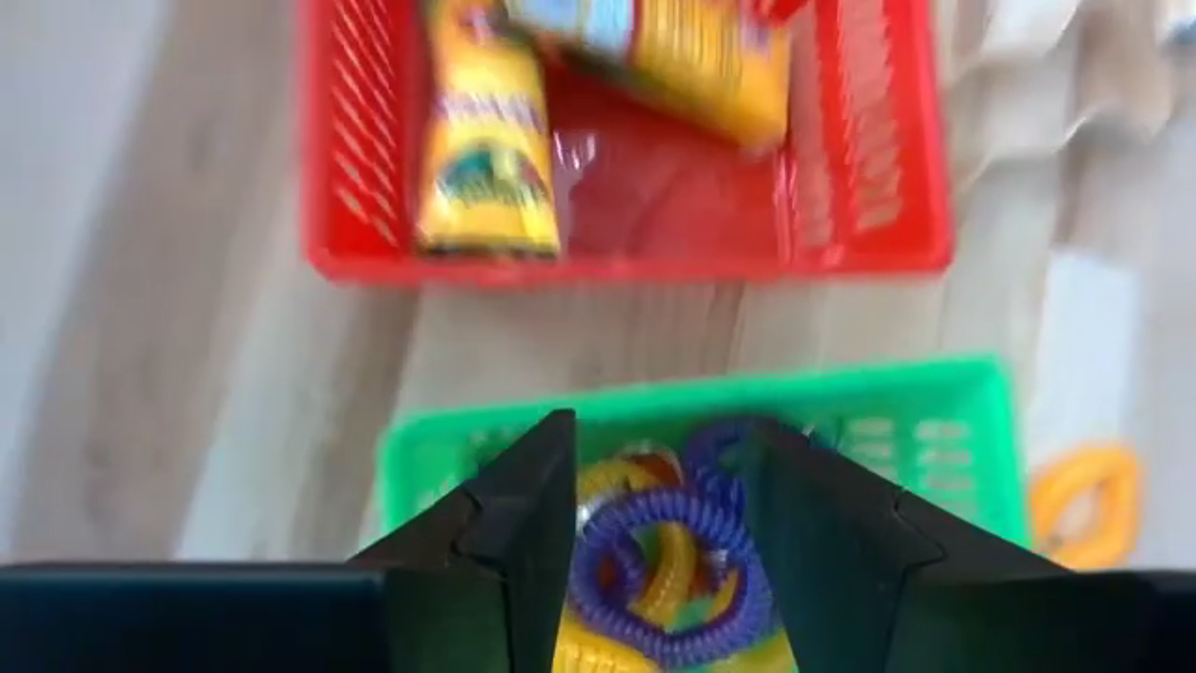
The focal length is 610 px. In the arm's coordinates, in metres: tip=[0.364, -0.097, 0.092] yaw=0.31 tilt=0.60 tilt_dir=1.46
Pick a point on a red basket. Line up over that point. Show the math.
Red basket: at (864, 206)
Going straight down, the gripper lands at: (601, 450)
Gap right in the image ≈ 0.077 m
Gap up in the image ≈ 0.069 m
Image right, in the arm's axes = (cos(yaw), sin(yaw)) = (cos(0.31), sin(0.31)) = (0.952, 0.305)
Image up, in the arm's axes = (-sin(yaw), cos(yaw)) = (-0.305, 0.952)
Move = gap right × image right + gap up × image up = 0.077 × (0.952, 0.305) + 0.069 × (-0.305, 0.952) = (0.052, 0.089) m
New position = tip + move = (0.364, -0.097) + (0.052, 0.089) = (0.416, -0.008) m
Distance to move = √(0.052² + 0.089²) = 0.103 m
Lined up before the move (within 0.02 m)? 0.103 ≥ 0.02, so no
